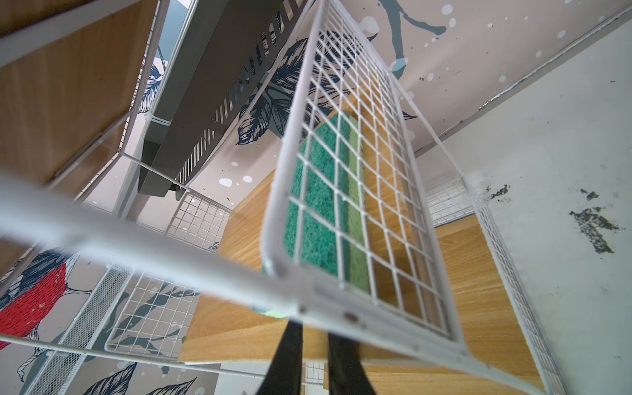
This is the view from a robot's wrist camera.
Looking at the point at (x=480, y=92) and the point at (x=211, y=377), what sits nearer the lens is the point at (x=480, y=92).
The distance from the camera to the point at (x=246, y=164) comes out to 541 mm.
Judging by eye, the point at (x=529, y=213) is 272 mm from the camera.
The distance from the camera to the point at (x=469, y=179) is 347 mm.
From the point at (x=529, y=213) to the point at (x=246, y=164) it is 516 mm.
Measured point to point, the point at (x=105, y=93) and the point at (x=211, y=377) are 789 mm apart.
